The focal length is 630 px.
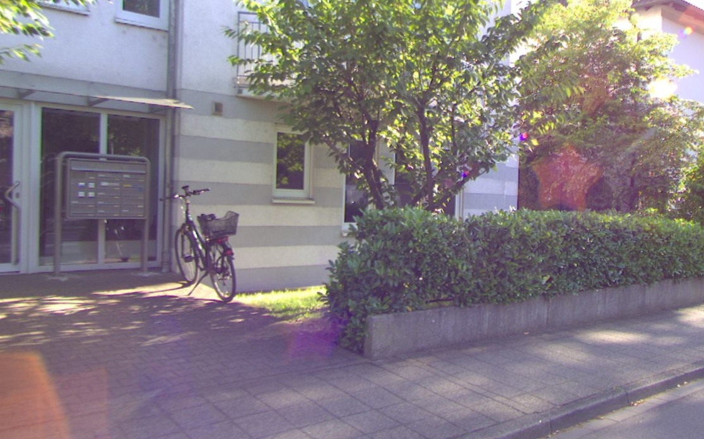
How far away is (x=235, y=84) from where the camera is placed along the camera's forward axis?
9048mm

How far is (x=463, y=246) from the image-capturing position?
232 inches

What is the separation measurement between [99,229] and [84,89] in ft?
5.84

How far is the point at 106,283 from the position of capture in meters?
7.63

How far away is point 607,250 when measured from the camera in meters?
7.31

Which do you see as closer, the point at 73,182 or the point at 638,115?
the point at 73,182

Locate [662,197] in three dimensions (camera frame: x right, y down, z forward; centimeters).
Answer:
(797, -55, 1552)

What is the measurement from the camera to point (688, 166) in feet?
54.7

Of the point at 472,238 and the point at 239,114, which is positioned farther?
the point at 239,114

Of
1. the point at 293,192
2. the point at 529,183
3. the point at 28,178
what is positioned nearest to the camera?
the point at 28,178

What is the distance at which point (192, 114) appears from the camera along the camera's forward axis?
28.6 feet

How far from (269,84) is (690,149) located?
40.8 feet

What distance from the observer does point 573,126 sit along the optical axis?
1642 cm

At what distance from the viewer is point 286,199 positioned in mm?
9654

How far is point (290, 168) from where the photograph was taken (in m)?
12.0

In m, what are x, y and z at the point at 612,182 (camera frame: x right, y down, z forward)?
(8.13, -1.12, 18.94)

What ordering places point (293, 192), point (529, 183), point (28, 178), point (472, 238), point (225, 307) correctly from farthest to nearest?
point (529, 183), point (293, 192), point (28, 178), point (225, 307), point (472, 238)

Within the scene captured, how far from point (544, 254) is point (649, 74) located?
10.5 m

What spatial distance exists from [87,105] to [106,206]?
4.64ft

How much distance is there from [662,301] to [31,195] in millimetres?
9044

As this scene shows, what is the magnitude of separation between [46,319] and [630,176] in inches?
670

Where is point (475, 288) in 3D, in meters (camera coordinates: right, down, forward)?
(1.21, 0.66, 6.08)

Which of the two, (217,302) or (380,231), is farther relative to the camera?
(217,302)
